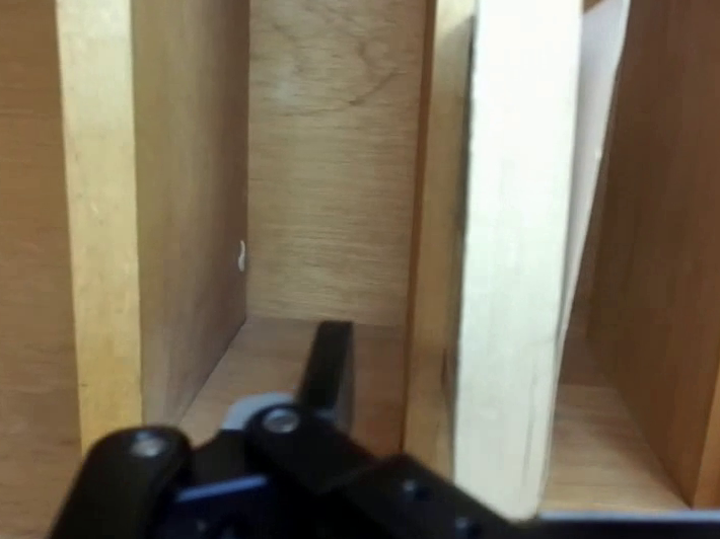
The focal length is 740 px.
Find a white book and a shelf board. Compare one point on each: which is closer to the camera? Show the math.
White book: pixel (518, 237), depth ≈ 15.7 cm
Shelf board: pixel (452, 85), depth ≈ 18.6 cm
Compare the depths: 15.7 < 18.6
Answer: white book
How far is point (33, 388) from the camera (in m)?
0.344
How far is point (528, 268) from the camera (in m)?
0.158
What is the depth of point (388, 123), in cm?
31.6
